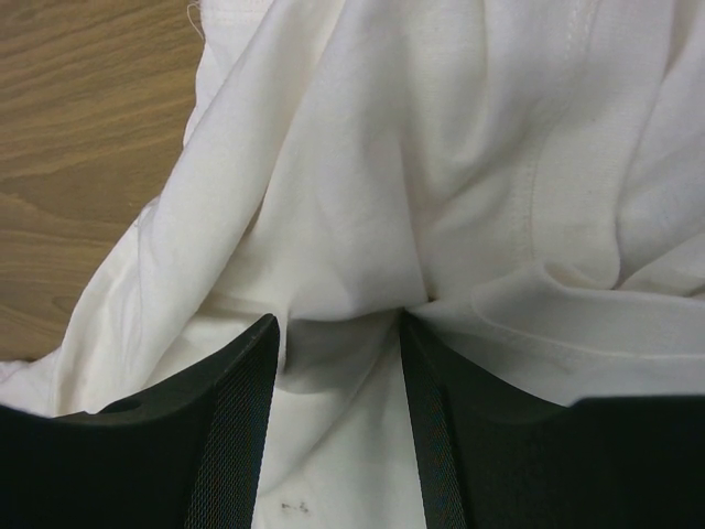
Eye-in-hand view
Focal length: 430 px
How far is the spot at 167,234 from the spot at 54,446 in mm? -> 128
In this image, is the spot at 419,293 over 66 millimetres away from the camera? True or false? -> True.
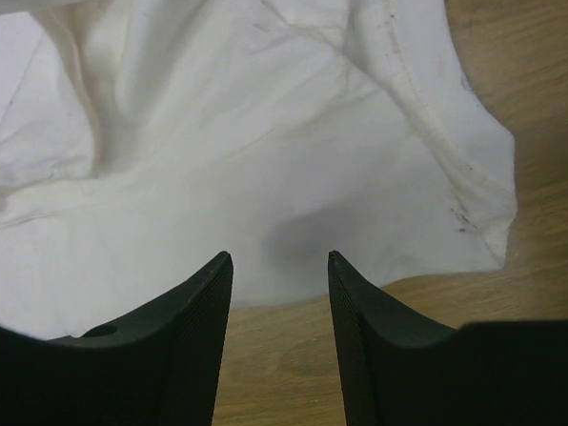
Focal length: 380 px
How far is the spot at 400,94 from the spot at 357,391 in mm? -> 123
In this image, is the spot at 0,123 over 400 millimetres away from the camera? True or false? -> False.
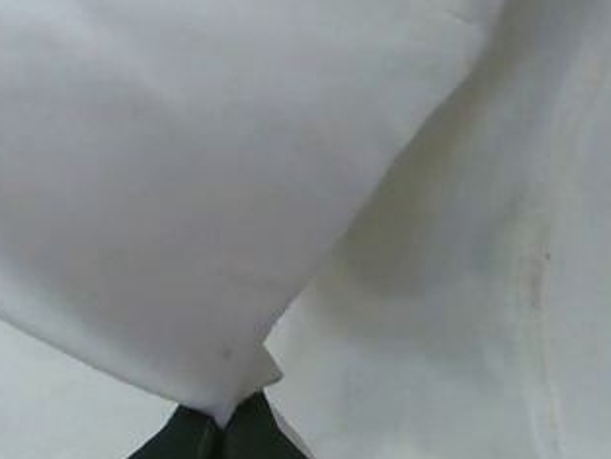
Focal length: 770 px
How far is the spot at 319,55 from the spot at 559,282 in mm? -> 86
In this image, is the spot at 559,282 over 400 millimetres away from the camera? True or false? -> False.
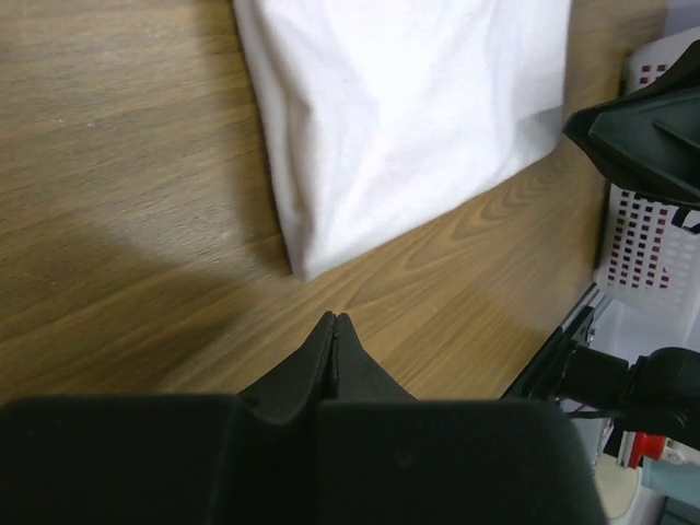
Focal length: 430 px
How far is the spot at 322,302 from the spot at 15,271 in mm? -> 108
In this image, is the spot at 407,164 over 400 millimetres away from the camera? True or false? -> False.
